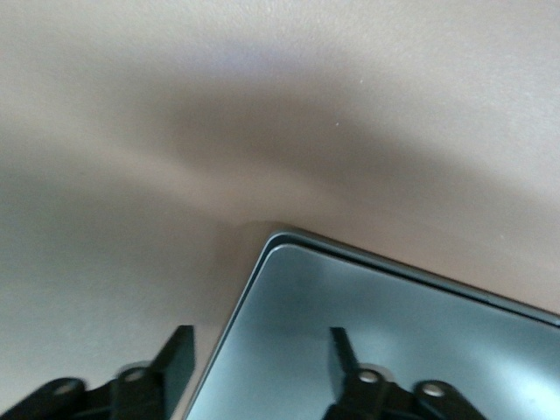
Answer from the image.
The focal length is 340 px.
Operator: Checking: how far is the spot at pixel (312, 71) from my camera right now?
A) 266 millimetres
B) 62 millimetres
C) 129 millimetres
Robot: C) 129 millimetres
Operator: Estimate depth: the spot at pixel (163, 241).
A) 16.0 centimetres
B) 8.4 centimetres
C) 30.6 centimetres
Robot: A) 16.0 centimetres
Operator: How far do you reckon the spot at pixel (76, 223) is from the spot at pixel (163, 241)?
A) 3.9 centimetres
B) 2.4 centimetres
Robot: A) 3.9 centimetres
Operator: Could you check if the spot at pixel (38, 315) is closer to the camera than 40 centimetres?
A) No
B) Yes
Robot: B) Yes
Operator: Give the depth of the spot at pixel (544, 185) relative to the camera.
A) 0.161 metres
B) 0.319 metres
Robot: A) 0.161 metres
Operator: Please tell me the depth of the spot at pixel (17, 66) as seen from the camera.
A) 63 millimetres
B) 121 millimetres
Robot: B) 121 millimetres
